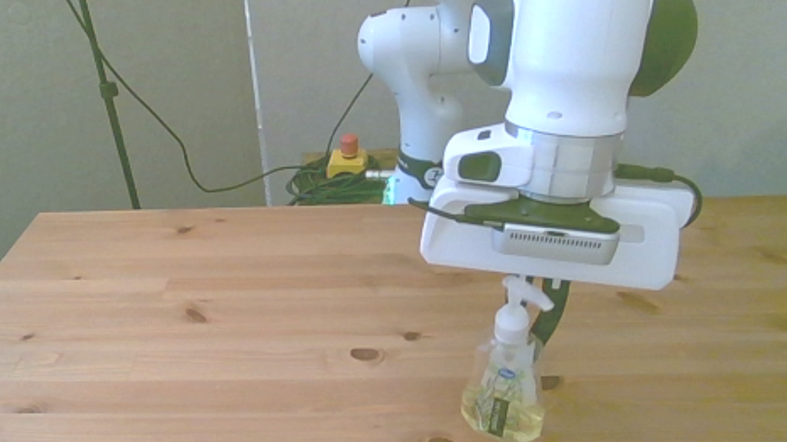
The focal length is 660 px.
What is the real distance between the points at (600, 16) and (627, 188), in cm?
13.9
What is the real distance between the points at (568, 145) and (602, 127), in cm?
2.6
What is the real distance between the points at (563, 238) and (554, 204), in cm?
3.6
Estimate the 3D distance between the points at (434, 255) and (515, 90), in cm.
14.6
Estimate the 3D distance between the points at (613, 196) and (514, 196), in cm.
7.2
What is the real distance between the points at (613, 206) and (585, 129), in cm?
7.5
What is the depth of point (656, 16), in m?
0.51
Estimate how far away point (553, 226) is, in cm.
51.7
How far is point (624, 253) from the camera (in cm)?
51.0
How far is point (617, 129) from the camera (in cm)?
46.5
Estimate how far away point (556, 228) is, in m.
0.52
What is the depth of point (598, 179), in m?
0.48
